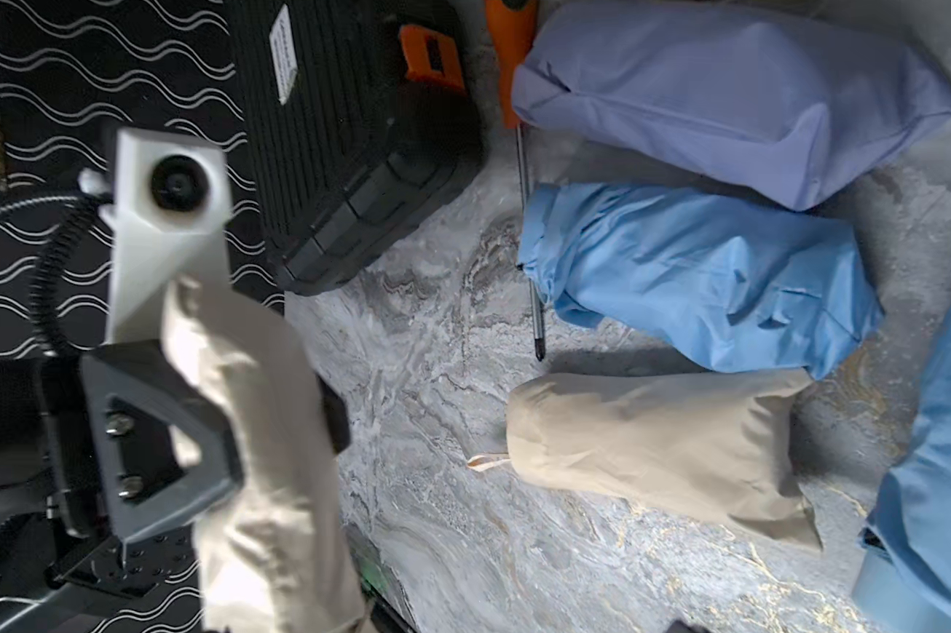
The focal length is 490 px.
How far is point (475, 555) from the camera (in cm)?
42.8
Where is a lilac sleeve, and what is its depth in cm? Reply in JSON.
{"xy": [724, 97], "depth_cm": 19.8}
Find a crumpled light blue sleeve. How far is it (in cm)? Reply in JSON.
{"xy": [686, 278], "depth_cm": 21.8}
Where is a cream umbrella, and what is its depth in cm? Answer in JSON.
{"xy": [270, 527], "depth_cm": 14.5}
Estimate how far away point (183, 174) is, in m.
0.194
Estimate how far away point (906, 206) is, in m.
0.199
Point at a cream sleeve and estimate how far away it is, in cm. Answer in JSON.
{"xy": [658, 444], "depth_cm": 23.8}
